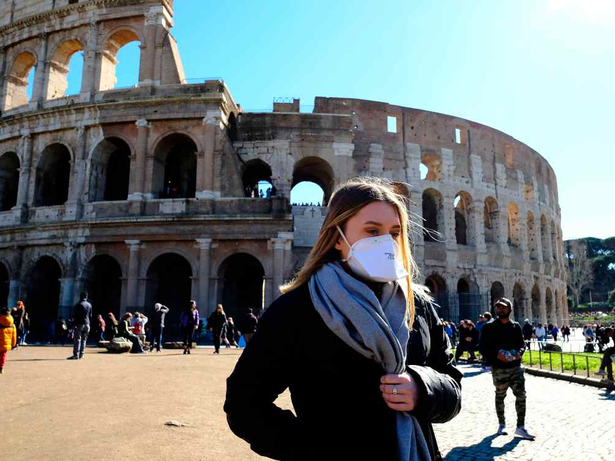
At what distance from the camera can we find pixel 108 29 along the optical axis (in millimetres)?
20530

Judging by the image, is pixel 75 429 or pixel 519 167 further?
pixel 519 167

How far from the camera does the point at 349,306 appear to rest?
1479 millimetres

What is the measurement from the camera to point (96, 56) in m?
20.4

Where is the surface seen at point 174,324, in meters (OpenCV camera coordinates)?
(-5.47, 3.87, 18.87)

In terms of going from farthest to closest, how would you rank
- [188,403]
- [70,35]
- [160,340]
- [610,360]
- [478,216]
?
[478,216] → [70,35] → [160,340] → [610,360] → [188,403]

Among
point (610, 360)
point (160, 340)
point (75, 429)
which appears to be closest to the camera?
point (75, 429)

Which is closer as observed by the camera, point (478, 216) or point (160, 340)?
point (160, 340)

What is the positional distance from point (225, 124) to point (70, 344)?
34.4ft

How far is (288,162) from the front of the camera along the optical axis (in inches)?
807

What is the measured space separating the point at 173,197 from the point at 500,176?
18835 mm

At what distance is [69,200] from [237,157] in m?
7.20

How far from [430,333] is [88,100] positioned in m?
21.4

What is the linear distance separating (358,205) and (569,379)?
34.0 ft

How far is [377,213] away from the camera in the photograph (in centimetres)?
171

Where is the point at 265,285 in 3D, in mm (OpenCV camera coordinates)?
(-1604, 2099, 17662)

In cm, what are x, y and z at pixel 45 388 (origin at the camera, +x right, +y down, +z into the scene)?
(-399, 241, 697)

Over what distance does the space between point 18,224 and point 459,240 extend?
2304cm

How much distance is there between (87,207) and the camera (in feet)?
62.0

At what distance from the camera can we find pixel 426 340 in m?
1.70

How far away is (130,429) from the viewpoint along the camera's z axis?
15.9 feet

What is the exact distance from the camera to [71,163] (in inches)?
763

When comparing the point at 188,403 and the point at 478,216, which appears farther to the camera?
the point at 478,216
